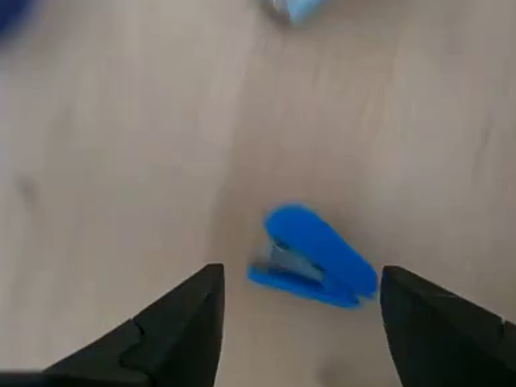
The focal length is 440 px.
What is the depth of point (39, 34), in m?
0.144
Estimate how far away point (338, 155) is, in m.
0.148
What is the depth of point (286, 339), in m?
0.151
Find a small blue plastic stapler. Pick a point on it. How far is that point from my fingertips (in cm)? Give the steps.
Where the fingertips would meet: pixel (308, 284), depth ≈ 10.9 cm
Small blue plastic stapler: pixel (311, 258), depth ≈ 13.3 cm
Forward = object depth - fingertip depth = 13.3 - 10.9 = 2.4 cm
Right of the fingertips ≈ 0.3 cm
Down from the fingertips ≈ -0.4 cm
Distance = √(forward² + right² + down²) = √(2.4² + 0.3² + (-0.4)²) = 2.5 cm
